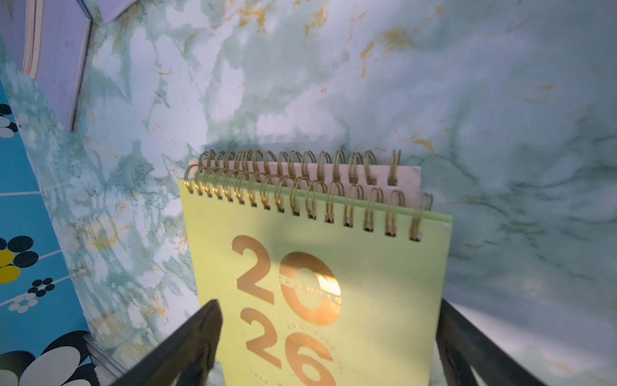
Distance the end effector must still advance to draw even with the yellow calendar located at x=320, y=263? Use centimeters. approximately 1.2 cm
